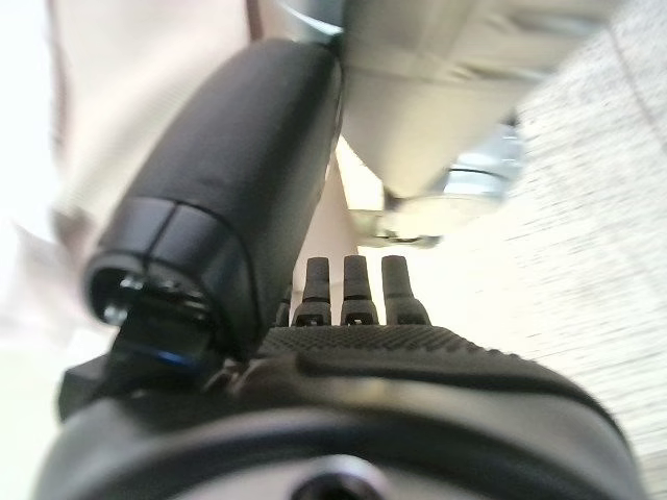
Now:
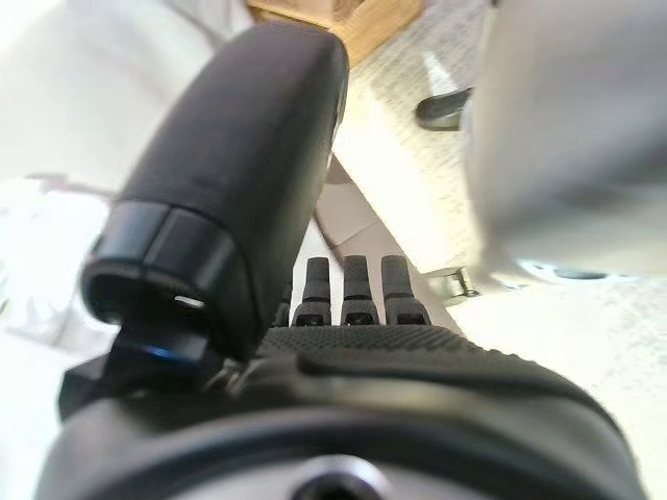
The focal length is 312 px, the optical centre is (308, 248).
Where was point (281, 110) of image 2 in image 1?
on the gripper
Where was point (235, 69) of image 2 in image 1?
moved
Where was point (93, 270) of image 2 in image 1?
on the gripper
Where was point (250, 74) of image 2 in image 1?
moved
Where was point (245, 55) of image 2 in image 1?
moved
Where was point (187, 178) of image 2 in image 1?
on the gripper
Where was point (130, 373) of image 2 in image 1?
on the gripper
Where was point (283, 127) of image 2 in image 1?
on the gripper
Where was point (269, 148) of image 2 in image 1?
on the gripper
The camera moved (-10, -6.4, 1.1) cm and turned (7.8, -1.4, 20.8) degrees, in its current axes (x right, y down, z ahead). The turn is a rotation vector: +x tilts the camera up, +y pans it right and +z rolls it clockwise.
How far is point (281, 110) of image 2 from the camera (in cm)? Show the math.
In image 1: it moves with the camera, so can't triangulate
Estimated depth ≈ 6.7 cm
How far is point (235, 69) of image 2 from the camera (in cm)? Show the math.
In image 1: it moved, so can't triangulate
Estimated depth ≈ 7.1 cm
